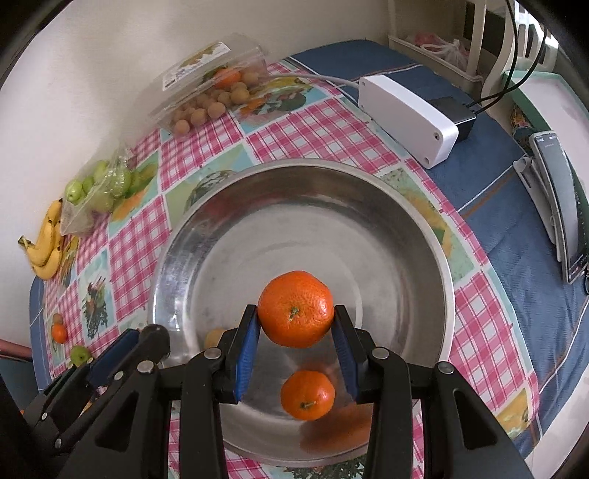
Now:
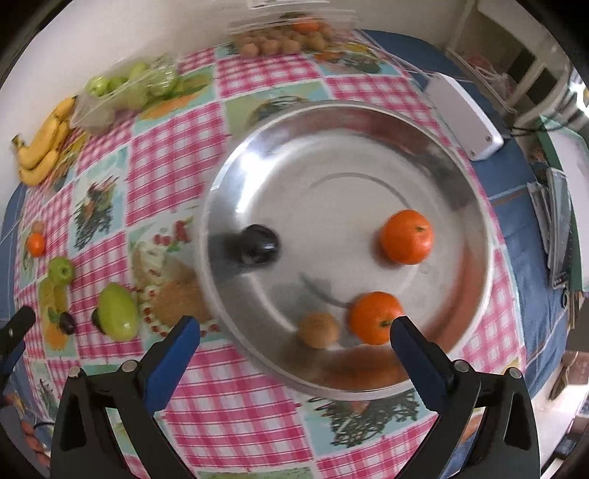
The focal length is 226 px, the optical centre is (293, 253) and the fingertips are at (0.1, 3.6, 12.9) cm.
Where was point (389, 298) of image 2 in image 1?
[311, 376]
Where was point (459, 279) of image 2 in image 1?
[416, 331]
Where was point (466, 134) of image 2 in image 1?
[413, 139]
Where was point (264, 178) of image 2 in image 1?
[198, 272]
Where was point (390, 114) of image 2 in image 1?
[298, 165]
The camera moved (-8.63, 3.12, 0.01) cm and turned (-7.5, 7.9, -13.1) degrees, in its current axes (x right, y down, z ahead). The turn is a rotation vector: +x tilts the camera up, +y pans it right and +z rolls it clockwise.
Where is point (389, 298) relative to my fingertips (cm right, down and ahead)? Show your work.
Same point in image 1: (311, 376)
Lens distortion: large, but it mostly cancels out here
Corrected for the turn = (311, 376) rotated by (7.5, -7.9, 13.1) degrees = (256, 338)
Disparity in x = 256 − 389 = -133 px
Pixels from centre = 256 − 293 = -37 px
Depth = (focal length × move right − pixels from centre × move ahead) / disparity = (226 × (-8.63) − (-37) × 0.01) / (-133) = (-1950.38 − (-0.37)) / (-133) = -1950.01 / (-133) = 14.7 cm
Right of the camera ≈ 6.8 cm
Down from the camera ≈ 3.2 cm
From the fingertips = (right, down, depth) − fingertips = (6.8, 3.2, 14.7) − (0.1, 3.6, 12.9) = (6.7, -0.4, 1.8) cm
Would closing now pinch that exact spot? no
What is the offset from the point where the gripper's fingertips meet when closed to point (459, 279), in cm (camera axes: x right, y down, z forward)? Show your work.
Same point in image 1: (416, 331)
Lens distortion: too large to triangulate
Depth ≈ 15.1 cm
Right of the camera ≈ 13.9 cm
Down from the camera ≈ 2.2 cm
From the fingertips = (right, down, depth) − fingertips = (13.9, 2.2, 15.1) − (0.1, 3.6, 12.9) = (13.8, -1.4, 2.2) cm
Would closing now pinch that exact spot? no
